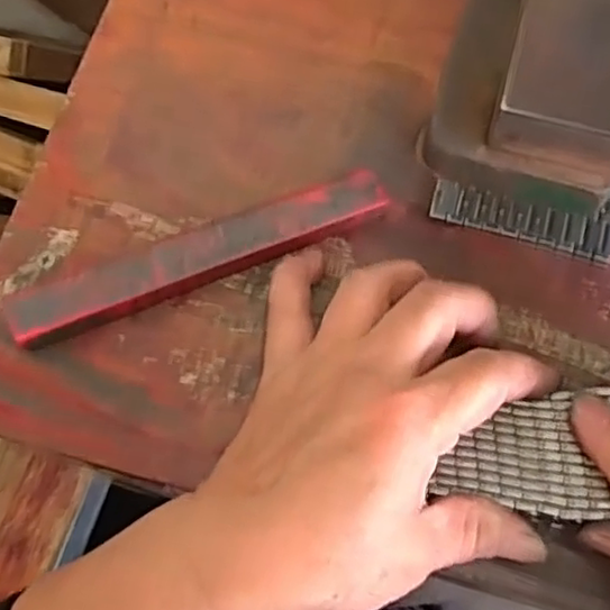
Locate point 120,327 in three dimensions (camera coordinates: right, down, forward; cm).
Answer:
(-7.2, 0.9, 29.3)

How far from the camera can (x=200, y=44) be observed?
0.34 meters

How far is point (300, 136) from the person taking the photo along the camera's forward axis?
321 mm

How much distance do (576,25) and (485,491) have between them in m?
0.15

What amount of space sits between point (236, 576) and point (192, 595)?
0.01m

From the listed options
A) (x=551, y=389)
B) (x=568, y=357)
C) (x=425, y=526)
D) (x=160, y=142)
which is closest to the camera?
(x=425, y=526)

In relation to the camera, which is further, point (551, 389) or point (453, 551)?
point (551, 389)

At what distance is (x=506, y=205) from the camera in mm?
303

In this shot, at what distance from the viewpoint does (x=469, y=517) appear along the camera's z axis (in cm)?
24.2

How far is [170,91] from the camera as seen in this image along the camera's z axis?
329 mm

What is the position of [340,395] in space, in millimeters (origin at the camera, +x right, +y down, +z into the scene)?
(11, 28, 234)

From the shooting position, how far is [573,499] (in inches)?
9.86

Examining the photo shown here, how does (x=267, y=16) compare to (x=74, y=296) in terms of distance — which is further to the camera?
(x=267, y=16)

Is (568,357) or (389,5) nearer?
(568,357)

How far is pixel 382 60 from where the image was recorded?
331mm

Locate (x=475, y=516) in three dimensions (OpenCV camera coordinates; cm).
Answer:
(5.5, 6.9, 24.4)

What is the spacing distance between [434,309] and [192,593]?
114 mm

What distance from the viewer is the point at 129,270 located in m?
0.29

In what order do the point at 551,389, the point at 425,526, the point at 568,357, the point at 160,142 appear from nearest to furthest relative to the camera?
the point at 425,526 → the point at 551,389 → the point at 568,357 → the point at 160,142

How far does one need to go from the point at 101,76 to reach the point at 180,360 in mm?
133

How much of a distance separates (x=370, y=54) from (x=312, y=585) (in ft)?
0.75

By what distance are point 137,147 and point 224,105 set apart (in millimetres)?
42

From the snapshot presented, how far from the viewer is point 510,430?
260mm
